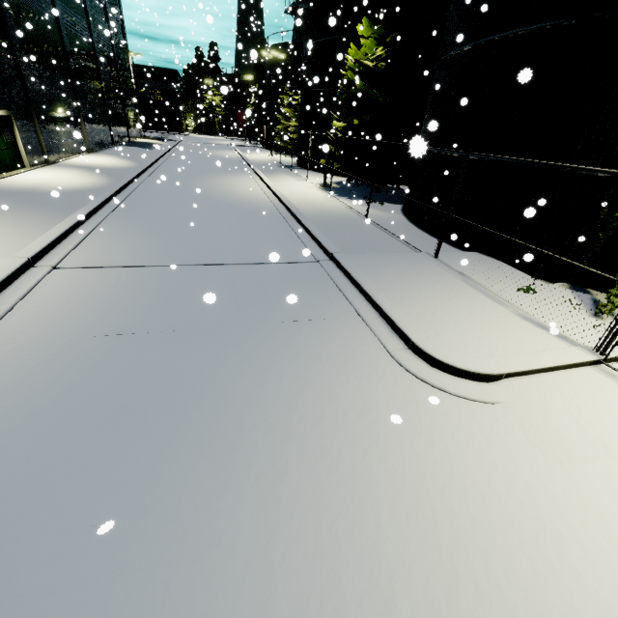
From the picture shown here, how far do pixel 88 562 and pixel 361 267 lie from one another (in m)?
7.30

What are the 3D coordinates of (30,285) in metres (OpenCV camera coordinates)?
(-5.77, -0.49, 6.40)

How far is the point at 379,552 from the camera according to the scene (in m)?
2.87

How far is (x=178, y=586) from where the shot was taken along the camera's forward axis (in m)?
2.55

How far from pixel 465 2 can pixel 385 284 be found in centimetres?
969

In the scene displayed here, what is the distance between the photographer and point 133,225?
10570mm

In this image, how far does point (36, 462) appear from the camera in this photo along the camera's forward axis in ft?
10.9

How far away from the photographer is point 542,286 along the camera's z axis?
27.1ft

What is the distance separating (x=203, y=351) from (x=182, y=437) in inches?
65.6

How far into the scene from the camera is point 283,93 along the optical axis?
40.9m

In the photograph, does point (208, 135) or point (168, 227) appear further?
point (208, 135)

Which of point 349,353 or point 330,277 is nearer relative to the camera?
point 349,353

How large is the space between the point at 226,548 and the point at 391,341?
13.3ft

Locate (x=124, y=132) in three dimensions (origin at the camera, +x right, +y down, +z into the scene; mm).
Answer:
(-21899, -20870, 36594)

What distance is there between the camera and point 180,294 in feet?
22.1

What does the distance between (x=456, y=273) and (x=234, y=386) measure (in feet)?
22.4

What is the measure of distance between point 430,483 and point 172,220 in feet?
37.7

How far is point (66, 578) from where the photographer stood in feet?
8.26

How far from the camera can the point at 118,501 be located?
3.05m

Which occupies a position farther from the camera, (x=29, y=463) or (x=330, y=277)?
(x=330, y=277)

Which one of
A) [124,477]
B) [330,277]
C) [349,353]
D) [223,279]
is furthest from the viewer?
[330,277]

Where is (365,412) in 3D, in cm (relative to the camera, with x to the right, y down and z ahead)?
(79, 144, 430)

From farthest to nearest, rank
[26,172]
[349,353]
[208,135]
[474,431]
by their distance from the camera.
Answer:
[208,135] → [26,172] → [349,353] → [474,431]
